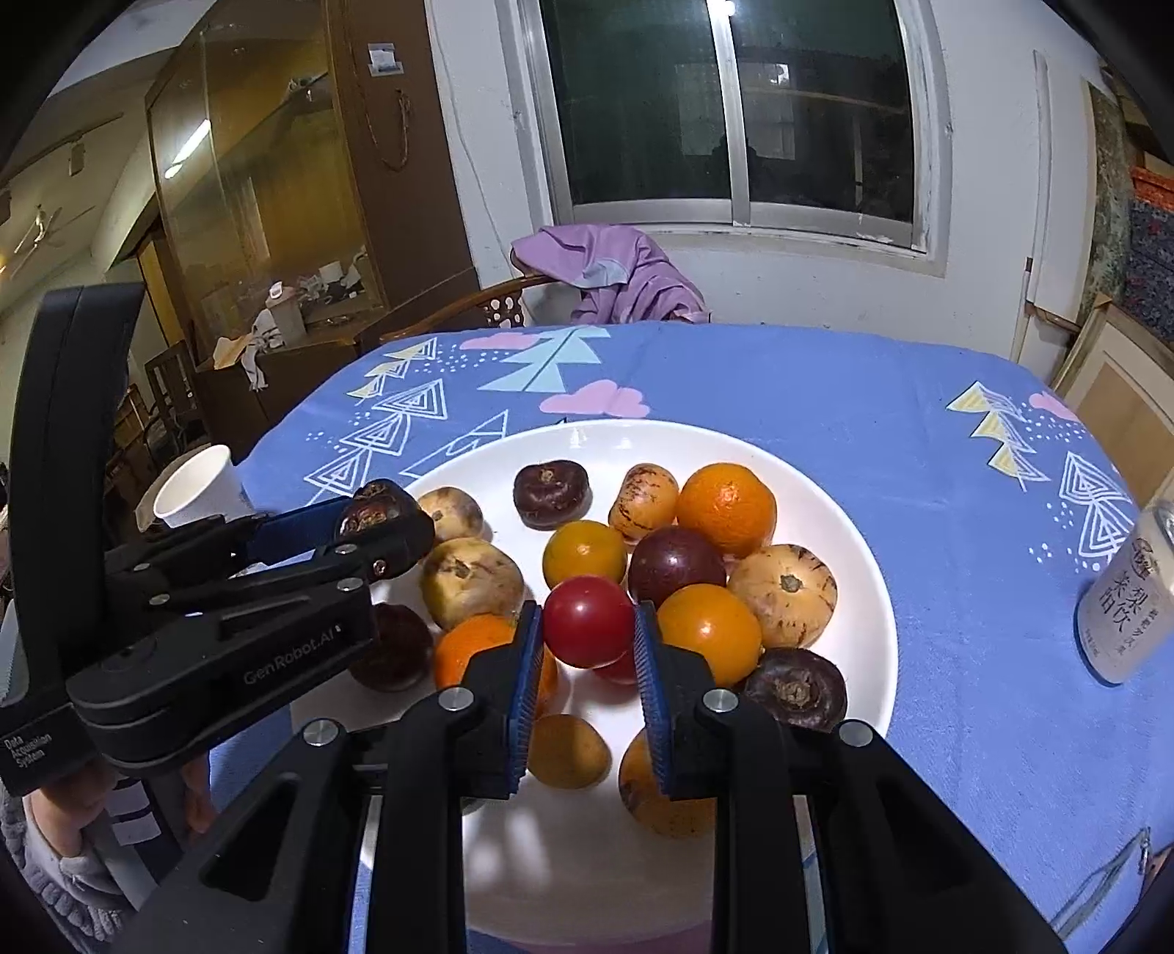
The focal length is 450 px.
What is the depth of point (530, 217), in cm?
112.6
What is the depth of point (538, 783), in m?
0.144
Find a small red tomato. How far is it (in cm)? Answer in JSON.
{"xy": [587, 620], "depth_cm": 11.3}
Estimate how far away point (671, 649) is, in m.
0.095
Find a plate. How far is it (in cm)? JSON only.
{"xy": [866, 558], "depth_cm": 16.3}
